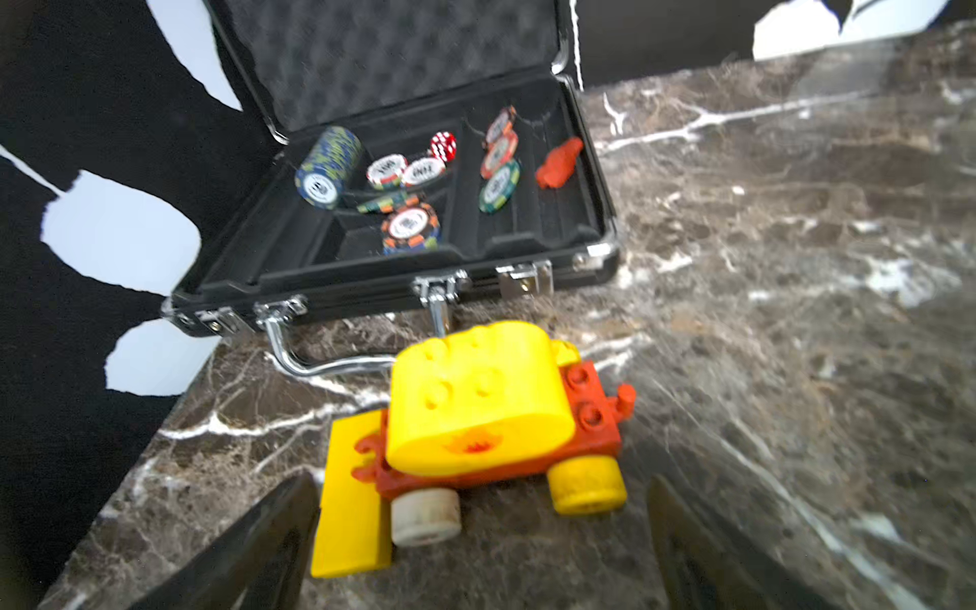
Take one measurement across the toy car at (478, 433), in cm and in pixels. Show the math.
True size: about 13.7 cm
Edges: (325, 472), (635, 395)
Apparent size = sqrt((635 - 325)^2 + (472 - 395)^2) = 319 px
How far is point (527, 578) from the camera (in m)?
0.127
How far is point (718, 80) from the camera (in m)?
0.298
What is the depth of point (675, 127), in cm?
27.2
